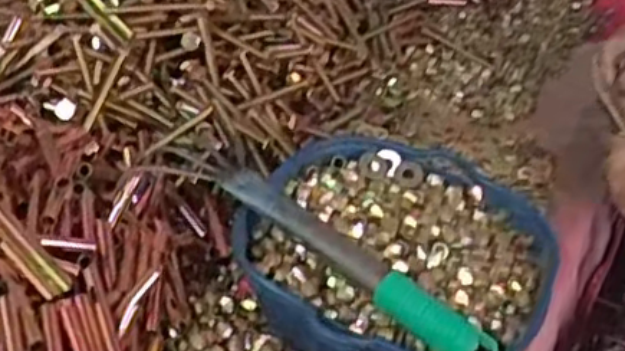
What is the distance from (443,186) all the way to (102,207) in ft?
0.921

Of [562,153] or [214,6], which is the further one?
[562,153]

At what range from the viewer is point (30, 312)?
22.04 inches

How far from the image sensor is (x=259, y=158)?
2.603 ft

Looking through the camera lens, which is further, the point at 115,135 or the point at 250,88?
the point at 250,88

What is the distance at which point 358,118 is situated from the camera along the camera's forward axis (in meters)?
0.920

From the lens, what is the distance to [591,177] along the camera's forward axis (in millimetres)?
879

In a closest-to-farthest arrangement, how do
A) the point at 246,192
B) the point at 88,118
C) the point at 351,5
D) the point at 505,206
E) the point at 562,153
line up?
1. the point at 246,192
2. the point at 505,206
3. the point at 88,118
4. the point at 562,153
5. the point at 351,5

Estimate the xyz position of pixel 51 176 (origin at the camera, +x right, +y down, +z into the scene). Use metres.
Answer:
(-0.207, 0.001, 0.665)

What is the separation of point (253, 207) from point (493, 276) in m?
0.185

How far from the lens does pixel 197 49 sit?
811 mm

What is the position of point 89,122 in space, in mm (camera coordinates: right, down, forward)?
(-212, -50, 799)

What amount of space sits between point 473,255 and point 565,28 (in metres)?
0.653

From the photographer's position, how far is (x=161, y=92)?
0.797 meters

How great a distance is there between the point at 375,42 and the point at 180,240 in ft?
1.528

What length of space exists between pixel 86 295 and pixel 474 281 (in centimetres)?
27.8

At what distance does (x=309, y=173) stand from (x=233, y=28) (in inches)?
9.43

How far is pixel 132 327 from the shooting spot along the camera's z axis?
596mm

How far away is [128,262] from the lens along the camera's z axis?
2.069 ft

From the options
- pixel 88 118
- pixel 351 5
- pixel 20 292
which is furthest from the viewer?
pixel 351 5

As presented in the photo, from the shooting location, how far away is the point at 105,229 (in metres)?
0.649

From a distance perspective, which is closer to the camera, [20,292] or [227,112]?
[20,292]

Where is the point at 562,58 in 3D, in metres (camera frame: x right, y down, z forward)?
(0.319, -0.150, 1.100)
